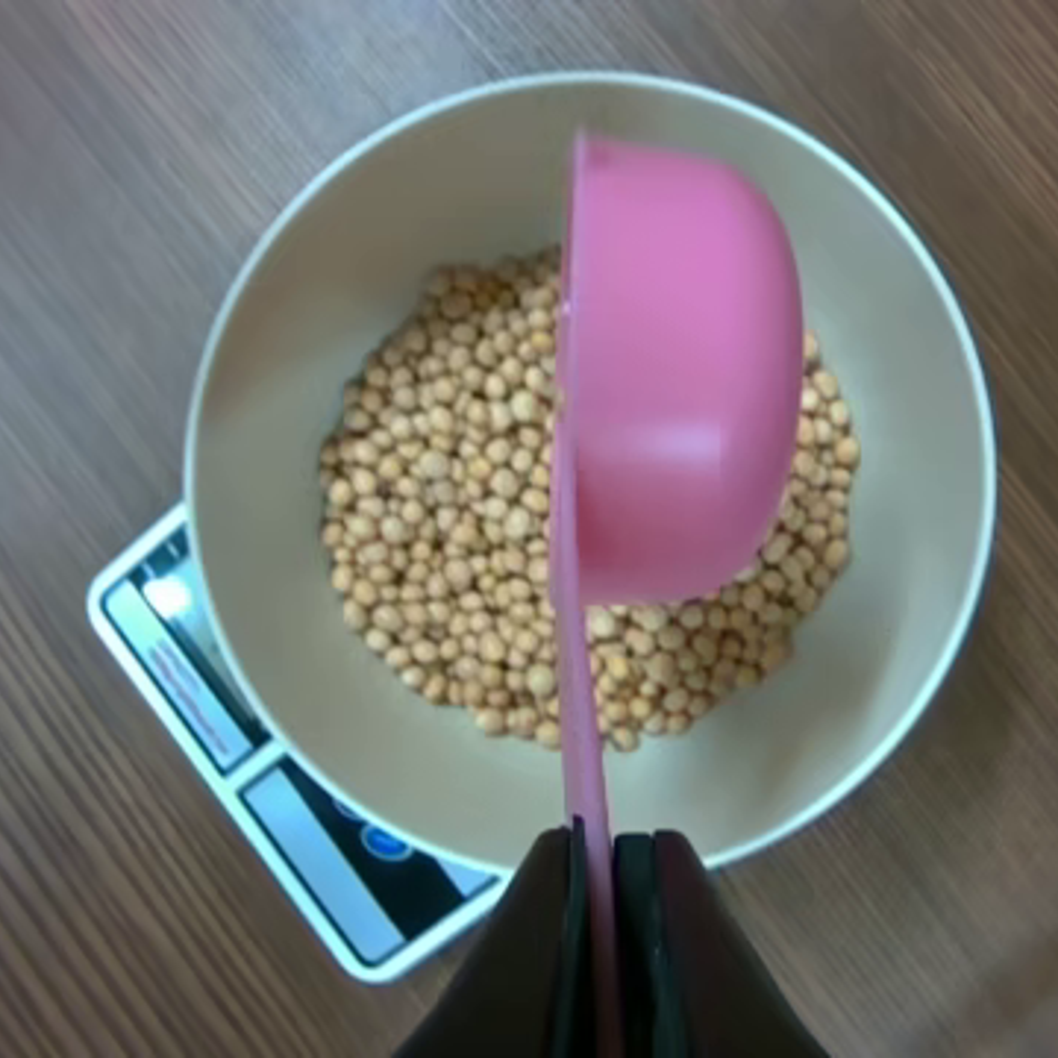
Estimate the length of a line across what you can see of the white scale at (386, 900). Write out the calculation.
Real size ~ 15.2 cm
Edges: (113, 564), (439, 945)
Size in the image = sqrt((439 - 113)**2 + (945 - 564)**2) = 501 px
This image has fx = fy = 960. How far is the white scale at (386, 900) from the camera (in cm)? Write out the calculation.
Distance from the camera = focal length * real size / size in the image = 960 * 15.2 / 501 = 29.1 cm
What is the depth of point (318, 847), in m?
0.283
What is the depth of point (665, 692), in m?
0.246
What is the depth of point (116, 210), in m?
0.309
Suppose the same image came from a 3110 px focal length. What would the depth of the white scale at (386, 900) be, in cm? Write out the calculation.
Distance from the camera = focal length * real size / size in the image = 3110 * 15.2 / 501 = 94.4 cm
